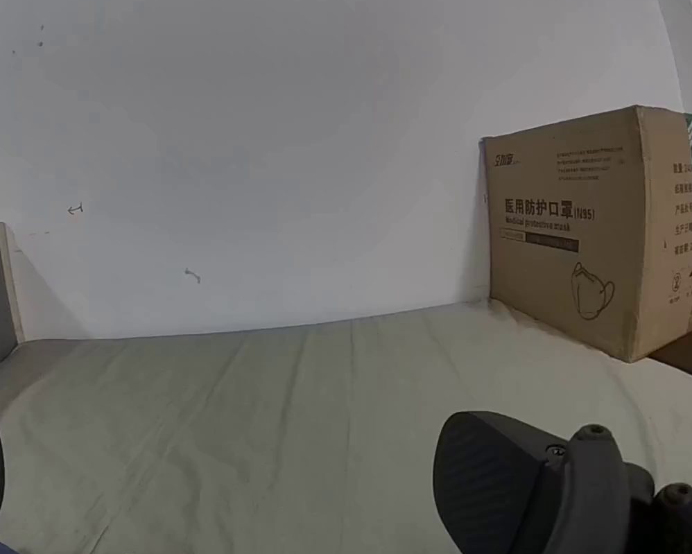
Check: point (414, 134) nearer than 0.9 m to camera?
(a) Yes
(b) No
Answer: (b)
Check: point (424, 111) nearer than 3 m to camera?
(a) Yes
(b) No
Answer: (a)
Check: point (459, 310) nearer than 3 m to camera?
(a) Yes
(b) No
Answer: (a)
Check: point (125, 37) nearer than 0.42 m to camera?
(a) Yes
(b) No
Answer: (b)
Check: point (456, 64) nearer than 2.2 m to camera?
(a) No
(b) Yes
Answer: (b)
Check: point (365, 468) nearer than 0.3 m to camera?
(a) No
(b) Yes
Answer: (a)
